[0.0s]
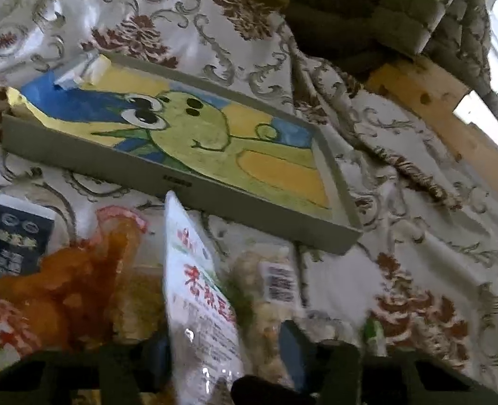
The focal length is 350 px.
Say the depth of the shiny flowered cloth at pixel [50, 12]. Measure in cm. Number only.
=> 39.5
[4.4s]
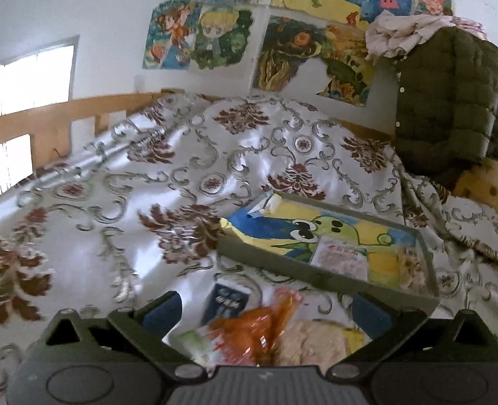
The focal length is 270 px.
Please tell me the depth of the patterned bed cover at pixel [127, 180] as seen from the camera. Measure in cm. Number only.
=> 45.2
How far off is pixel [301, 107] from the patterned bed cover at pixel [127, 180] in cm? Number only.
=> 63.3
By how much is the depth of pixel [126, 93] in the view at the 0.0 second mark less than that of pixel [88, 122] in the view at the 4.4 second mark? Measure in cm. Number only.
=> 23.4
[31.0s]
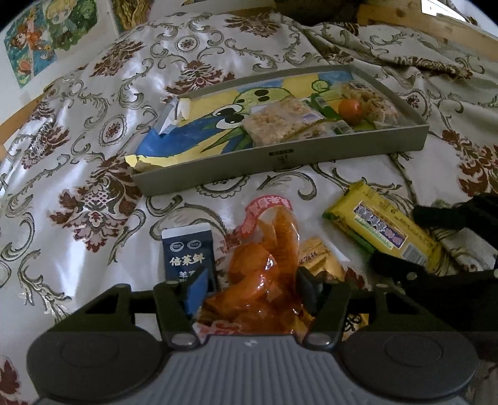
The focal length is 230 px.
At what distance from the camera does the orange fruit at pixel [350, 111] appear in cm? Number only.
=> 25.2
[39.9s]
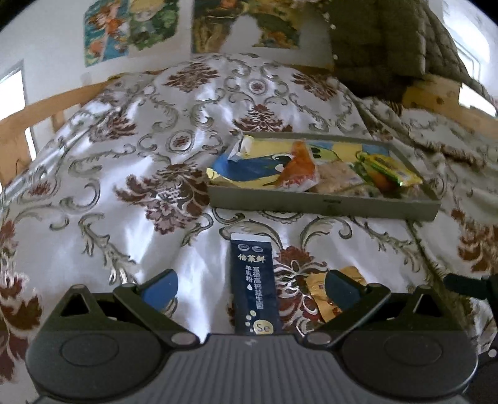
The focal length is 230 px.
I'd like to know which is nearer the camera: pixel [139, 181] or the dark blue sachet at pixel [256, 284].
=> dark blue sachet at pixel [256, 284]
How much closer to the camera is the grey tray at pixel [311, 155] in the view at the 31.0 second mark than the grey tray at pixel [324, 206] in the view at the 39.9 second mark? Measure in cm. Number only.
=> 7.1
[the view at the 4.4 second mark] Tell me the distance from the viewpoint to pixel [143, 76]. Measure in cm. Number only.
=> 115.0
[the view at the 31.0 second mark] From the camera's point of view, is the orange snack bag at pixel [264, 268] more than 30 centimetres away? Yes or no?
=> No.
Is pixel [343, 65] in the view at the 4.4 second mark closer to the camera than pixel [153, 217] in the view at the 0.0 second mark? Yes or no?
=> No.
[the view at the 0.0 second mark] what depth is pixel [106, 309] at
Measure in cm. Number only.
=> 16.9
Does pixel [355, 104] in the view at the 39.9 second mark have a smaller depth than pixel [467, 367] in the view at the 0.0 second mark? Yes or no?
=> No.
